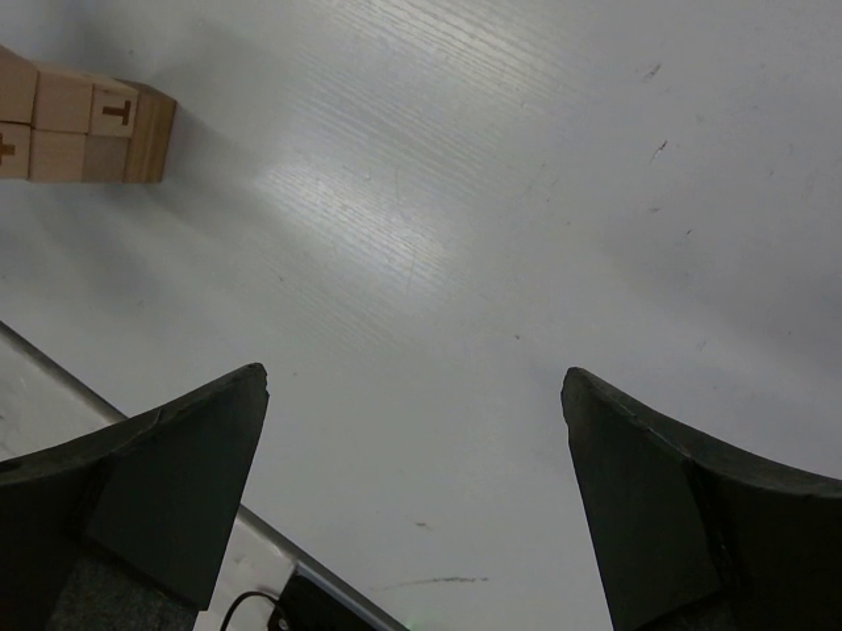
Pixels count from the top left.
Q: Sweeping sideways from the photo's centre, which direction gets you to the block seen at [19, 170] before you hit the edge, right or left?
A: left
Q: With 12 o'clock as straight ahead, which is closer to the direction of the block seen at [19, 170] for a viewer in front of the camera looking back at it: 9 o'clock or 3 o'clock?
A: 3 o'clock
